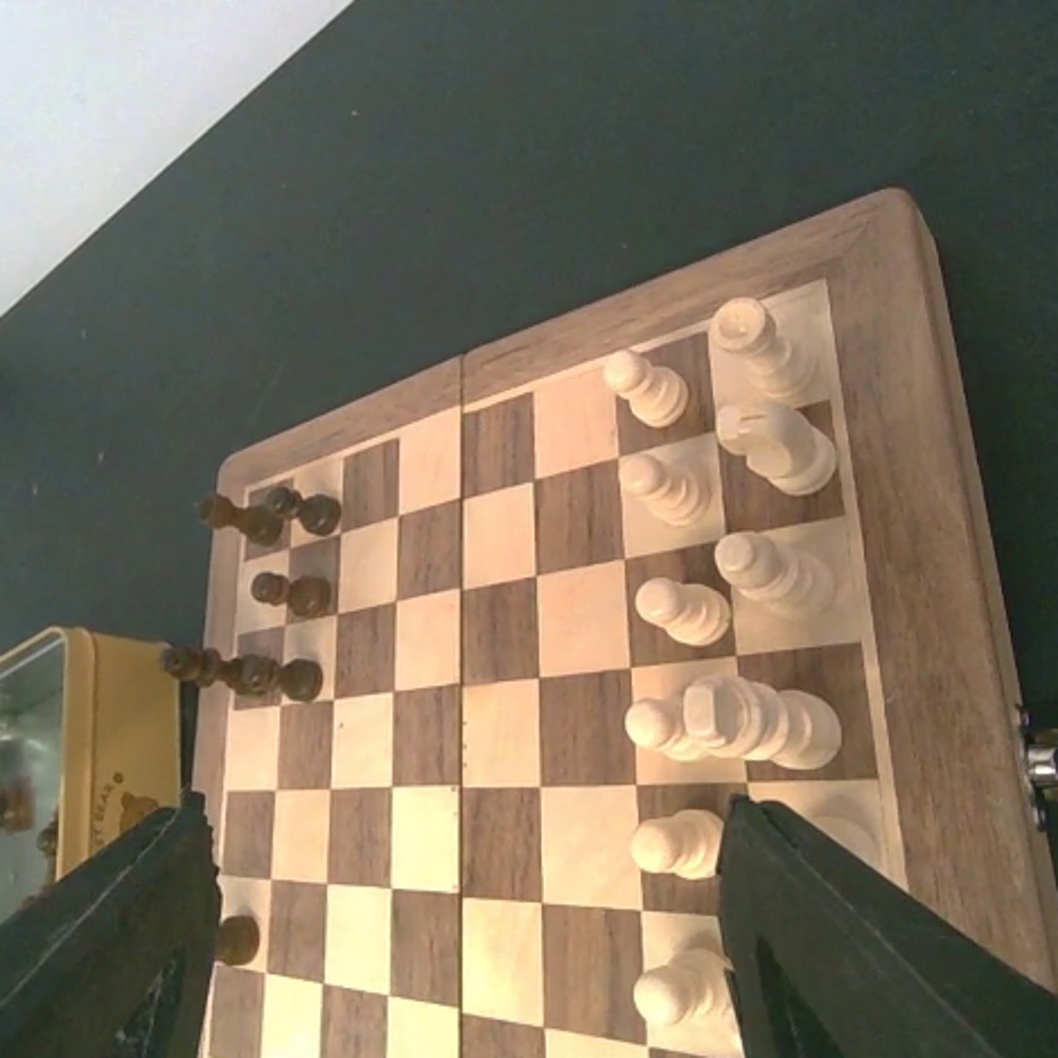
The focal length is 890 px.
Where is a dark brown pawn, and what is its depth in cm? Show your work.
Pixel: (307, 596)
Edge pixels: (250, 591), (329, 599)
Size in pixels = sqrt((329 - 250)**2 + (599 - 591)**2) = 79 px
True size ~ 2.8 cm
Depth = focal length * true size / size in pixels = 890 * 2.8 / 79 = 31.5 cm
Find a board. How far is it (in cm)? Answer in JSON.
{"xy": [422, 824], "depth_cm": 27.2}
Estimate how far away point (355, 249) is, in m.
0.409
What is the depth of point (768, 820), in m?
0.083
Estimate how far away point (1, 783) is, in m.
0.512
